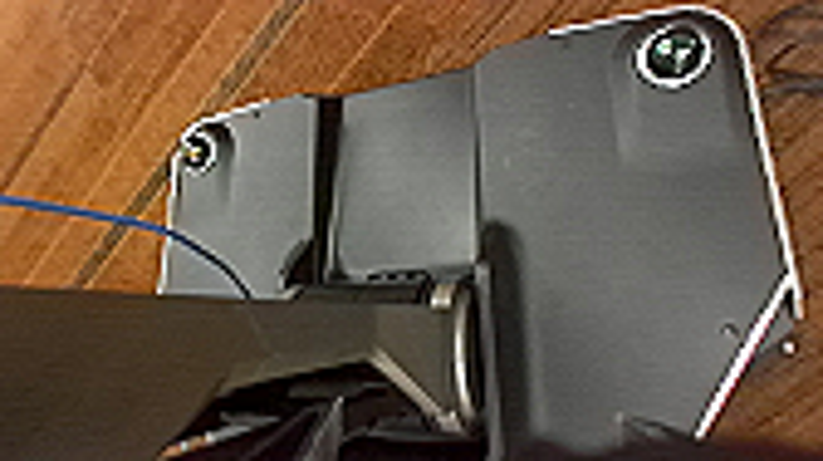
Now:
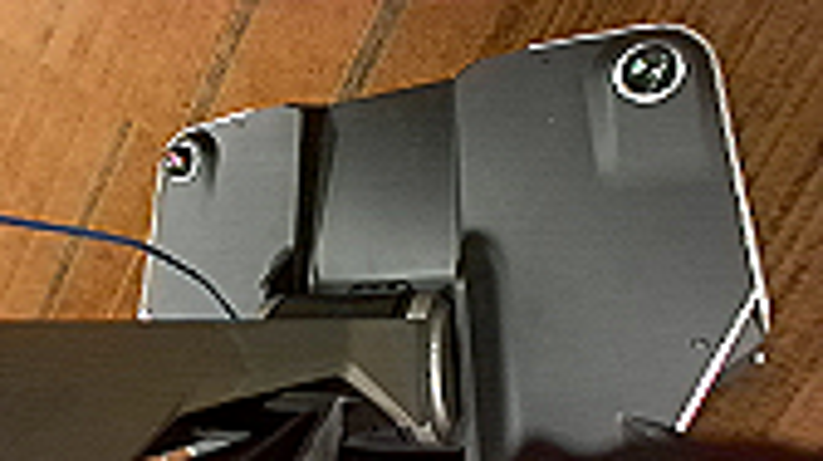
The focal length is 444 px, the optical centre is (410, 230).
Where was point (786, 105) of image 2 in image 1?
out of view
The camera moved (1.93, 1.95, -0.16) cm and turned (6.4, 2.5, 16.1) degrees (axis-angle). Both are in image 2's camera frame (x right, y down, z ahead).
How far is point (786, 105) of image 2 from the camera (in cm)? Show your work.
Same point in image 1: out of view, so can't triangulate
Estimated depth ≈ 56.6 cm
